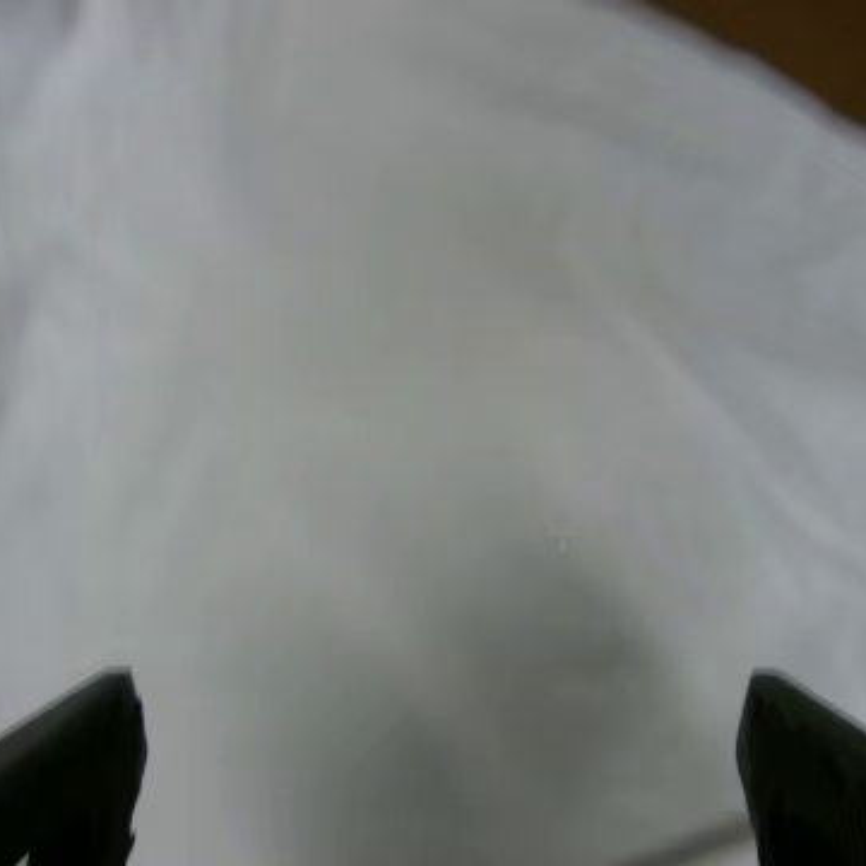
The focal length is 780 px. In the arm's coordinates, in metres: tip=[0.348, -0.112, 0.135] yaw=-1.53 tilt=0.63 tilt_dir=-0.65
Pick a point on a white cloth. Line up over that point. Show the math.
White cloth: pixel (369, 362)
Going straight down, the gripper lands at: (230, 553)
Error right in the image ≈ 0.041 m
Error up in the image ≈ 0.058 m
Image right, in the arm's axes = (cos(yaw), sin(yaw)) = (cos(-1.53), sin(-1.53)) = (0.041, -0.999)
Image up, in the arm's axes = (-sin(yaw), cos(yaw)) = (0.999, 0.041)
Move = error right × image right + error up × image up = 0.041 × (0.041, -0.999) + 0.058 × (0.999, 0.041) = (0.060, -0.039) m
New position = tip + move = (0.348, -0.112) + (0.060, -0.039) = (0.408, -0.151) m
Length of the move = √(0.060² + (-0.039)²) = 0.072 m
Already lined up (within 0.02 m)? 0.072 ≥ 0.02, so no
